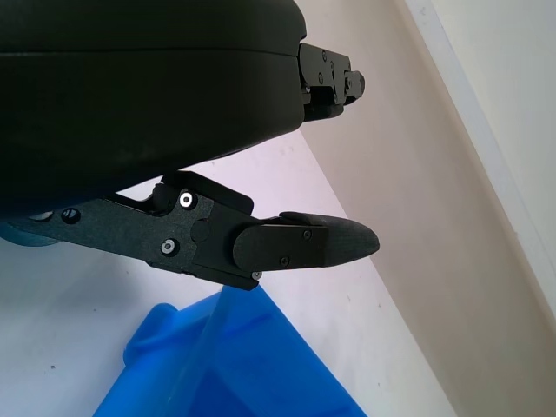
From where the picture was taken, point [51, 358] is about 160mm away.
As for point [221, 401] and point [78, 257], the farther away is point [221, 401].
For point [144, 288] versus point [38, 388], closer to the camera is point [38, 388].
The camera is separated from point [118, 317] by 192mm.
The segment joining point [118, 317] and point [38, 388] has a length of 47mm.
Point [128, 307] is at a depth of 199mm.
